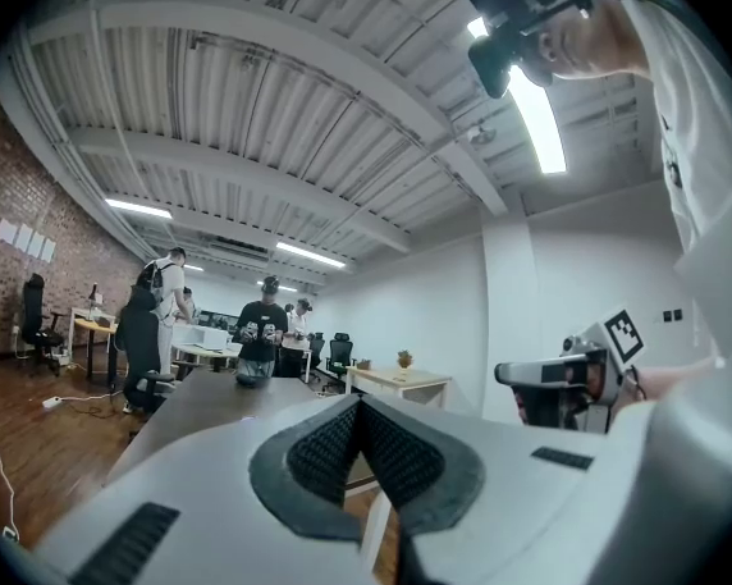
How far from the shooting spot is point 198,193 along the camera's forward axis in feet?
7.552

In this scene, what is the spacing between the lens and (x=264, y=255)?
4166mm

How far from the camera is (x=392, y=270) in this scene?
356.5cm

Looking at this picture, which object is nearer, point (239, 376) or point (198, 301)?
point (239, 376)

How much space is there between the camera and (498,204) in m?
1.782

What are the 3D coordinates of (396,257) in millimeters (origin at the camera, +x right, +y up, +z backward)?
(557, 640, -3535)

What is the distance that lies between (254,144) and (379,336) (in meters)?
3.432

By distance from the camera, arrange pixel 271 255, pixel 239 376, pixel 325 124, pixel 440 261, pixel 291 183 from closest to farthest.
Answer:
1. pixel 239 376
2. pixel 325 124
3. pixel 291 183
4. pixel 440 261
5. pixel 271 255

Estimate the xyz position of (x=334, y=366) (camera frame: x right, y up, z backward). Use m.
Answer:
(-0.647, -1.553, -3.843)

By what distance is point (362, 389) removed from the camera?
357.6 cm

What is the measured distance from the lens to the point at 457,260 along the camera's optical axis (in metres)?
2.565

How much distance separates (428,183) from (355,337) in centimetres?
318.6

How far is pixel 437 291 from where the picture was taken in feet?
9.030

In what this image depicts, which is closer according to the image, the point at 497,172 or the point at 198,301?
the point at 497,172

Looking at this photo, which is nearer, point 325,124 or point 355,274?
point 325,124

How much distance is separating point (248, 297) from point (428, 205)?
5323 millimetres

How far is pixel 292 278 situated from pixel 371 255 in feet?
8.358

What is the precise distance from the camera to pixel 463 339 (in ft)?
7.538

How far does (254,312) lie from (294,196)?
1481mm

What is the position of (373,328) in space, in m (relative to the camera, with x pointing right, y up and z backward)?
(0.139, -0.697, -3.714)

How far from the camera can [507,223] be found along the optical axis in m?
1.868

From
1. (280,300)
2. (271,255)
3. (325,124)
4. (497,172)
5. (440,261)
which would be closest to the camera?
(325,124)

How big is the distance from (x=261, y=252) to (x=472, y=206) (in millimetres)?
4334
